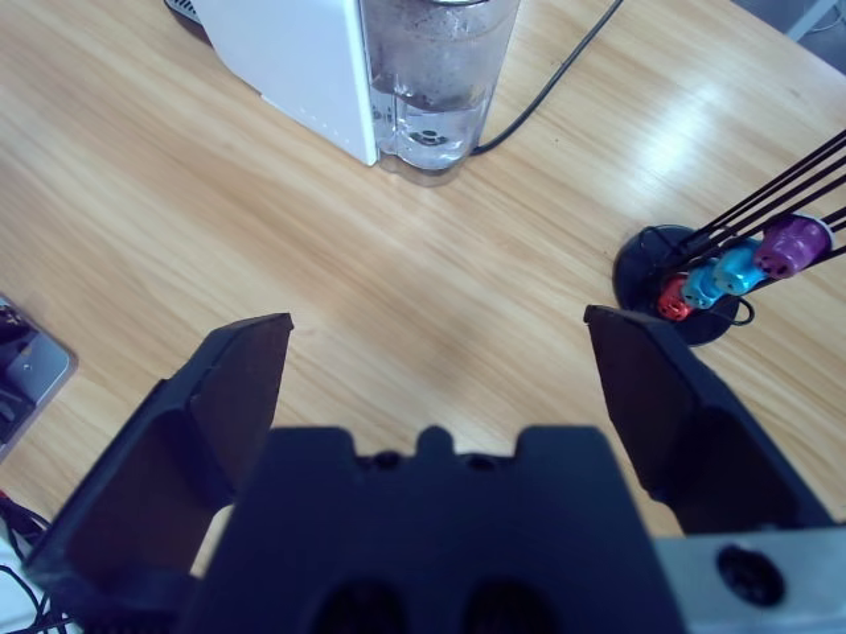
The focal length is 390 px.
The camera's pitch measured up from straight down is 15°.
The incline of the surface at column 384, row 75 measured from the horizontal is 86°.
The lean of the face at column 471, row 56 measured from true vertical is 5°.
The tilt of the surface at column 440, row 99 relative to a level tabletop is 87°.
